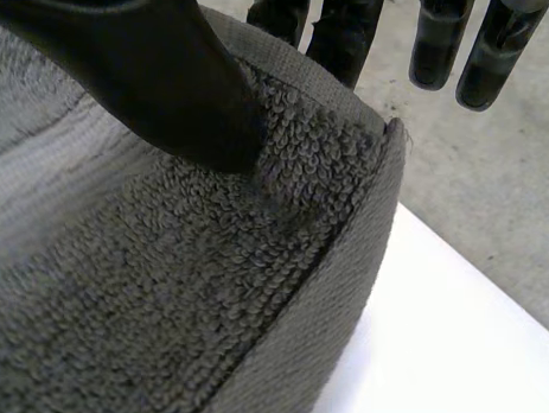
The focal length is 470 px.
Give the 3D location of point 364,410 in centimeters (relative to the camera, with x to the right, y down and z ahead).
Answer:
(6.3, 14.3, 32.4)

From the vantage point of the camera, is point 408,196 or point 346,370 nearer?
point 346,370

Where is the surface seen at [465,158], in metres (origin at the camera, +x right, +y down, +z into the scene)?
(0.204, -0.051, 0.491)

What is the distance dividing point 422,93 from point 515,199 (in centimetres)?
14.9

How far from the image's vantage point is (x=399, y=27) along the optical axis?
1.661 ft

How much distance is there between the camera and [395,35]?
20.08 inches

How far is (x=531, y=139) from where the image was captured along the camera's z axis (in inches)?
17.91

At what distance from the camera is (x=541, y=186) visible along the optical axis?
0.457 m

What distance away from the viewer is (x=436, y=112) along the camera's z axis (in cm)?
49.9

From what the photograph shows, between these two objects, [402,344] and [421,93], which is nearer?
[402,344]

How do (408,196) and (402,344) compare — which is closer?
(402,344)

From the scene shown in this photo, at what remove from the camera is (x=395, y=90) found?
51.9 centimetres

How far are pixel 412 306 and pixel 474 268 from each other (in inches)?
4.96

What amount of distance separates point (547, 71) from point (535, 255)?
0.603 ft

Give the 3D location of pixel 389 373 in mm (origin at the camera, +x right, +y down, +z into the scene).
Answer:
(88, 128, 353)

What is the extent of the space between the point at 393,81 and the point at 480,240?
0.200 metres

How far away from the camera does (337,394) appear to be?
12.80 inches

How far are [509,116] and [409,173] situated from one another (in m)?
0.118

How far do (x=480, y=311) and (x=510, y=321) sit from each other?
0.120ft

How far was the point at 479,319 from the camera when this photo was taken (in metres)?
0.438

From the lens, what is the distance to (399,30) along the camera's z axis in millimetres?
507
